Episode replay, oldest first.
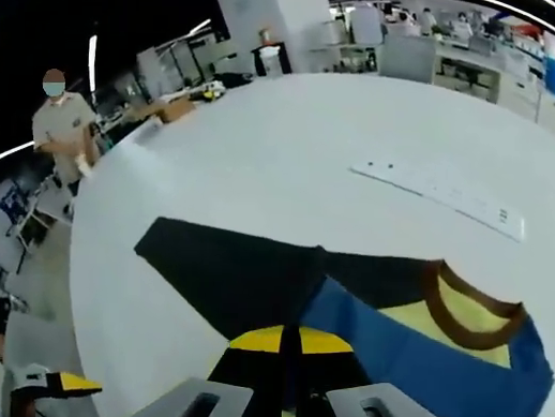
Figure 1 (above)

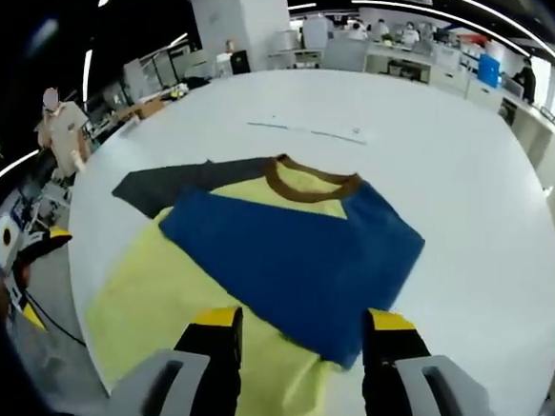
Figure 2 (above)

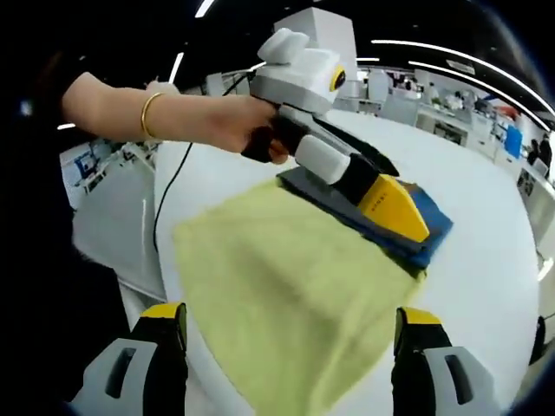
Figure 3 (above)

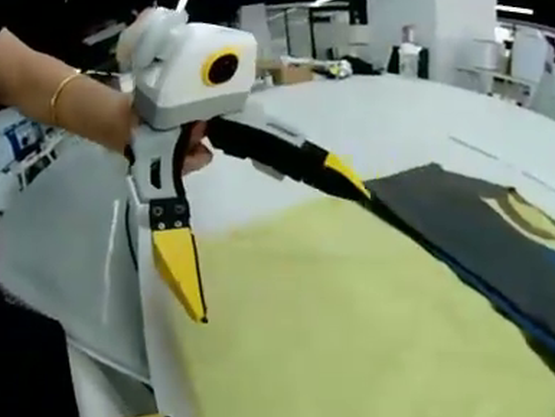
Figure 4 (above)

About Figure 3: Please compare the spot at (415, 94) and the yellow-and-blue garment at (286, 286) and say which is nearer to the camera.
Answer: The yellow-and-blue garment at (286, 286).
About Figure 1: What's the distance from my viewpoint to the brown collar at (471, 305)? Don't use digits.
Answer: Six inches.
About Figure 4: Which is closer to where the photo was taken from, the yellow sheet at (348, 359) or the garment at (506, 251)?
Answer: The yellow sheet.
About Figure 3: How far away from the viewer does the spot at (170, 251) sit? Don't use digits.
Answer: Eleven inches.
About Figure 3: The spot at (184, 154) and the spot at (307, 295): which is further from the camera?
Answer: The spot at (184, 154).
